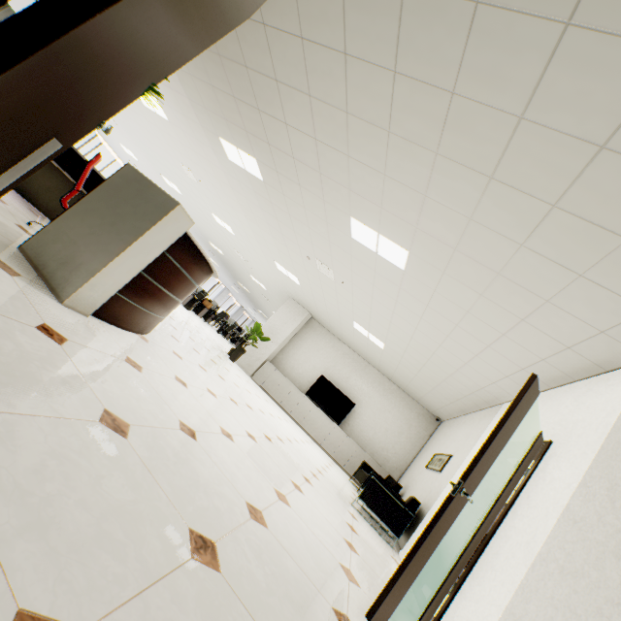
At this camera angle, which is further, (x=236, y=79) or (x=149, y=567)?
(x=236, y=79)

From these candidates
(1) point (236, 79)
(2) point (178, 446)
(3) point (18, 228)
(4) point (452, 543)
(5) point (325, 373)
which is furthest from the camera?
(5) point (325, 373)

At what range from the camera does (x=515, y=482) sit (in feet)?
10.1

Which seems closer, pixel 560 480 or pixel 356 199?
pixel 560 480

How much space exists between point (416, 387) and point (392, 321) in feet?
10.7

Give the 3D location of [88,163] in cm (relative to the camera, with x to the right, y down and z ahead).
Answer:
(-261, -173, 366)

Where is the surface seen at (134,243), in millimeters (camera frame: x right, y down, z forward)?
(-1428, -547, 2518)

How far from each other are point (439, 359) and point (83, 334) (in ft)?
18.5

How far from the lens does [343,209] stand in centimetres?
438

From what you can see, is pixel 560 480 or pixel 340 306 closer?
pixel 560 480

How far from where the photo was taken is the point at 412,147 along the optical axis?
281cm

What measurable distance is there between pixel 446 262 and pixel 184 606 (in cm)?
368

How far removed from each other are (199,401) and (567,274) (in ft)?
11.7

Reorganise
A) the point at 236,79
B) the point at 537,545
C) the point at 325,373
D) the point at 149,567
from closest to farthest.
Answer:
the point at 149,567, the point at 537,545, the point at 236,79, the point at 325,373

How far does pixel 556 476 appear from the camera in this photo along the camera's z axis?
107 inches

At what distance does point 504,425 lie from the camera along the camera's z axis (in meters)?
2.30

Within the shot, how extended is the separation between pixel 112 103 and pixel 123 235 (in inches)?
62.1

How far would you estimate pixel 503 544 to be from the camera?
2721mm

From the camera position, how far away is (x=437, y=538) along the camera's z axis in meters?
2.22

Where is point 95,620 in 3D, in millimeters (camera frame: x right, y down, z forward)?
(-534, 770, 771)

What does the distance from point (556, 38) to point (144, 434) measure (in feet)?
10.1

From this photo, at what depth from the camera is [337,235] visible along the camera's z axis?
16.8ft

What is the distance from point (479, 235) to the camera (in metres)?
3.02
